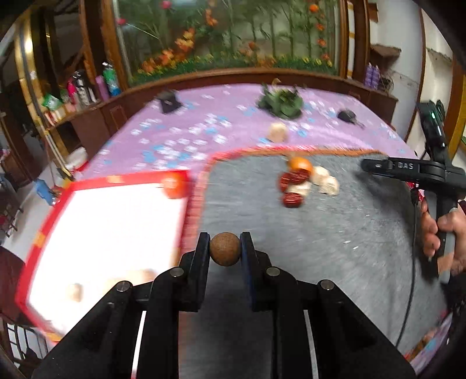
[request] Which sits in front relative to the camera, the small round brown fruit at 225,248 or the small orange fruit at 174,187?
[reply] The small round brown fruit sits closer.
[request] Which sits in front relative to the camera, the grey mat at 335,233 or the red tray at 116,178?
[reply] The grey mat sits closer.
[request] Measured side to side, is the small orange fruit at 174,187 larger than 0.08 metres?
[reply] No
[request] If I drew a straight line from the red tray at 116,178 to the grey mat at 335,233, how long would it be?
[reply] roughly 32.5 centimetres
